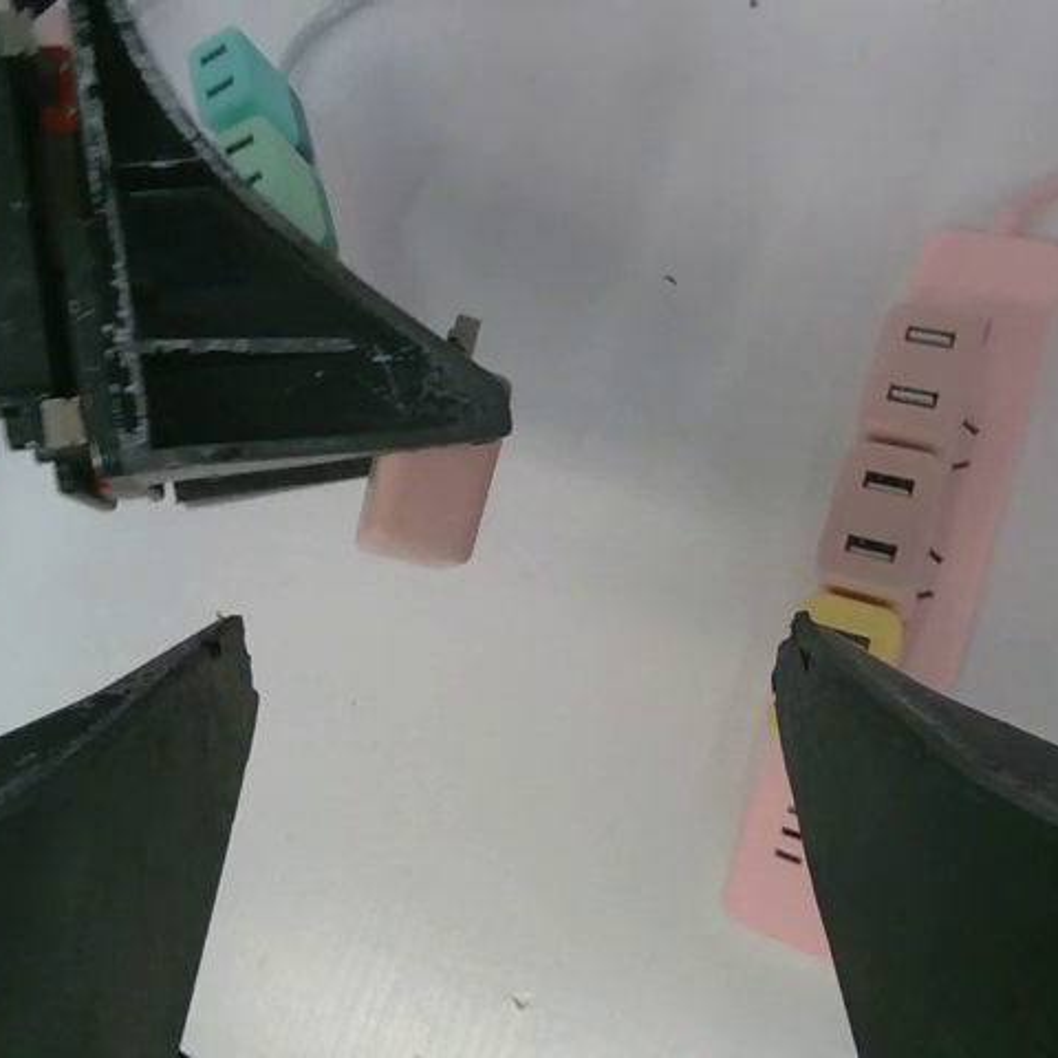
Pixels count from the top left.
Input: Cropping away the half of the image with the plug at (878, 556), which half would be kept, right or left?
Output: Left
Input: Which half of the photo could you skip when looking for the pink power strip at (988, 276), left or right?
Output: Left
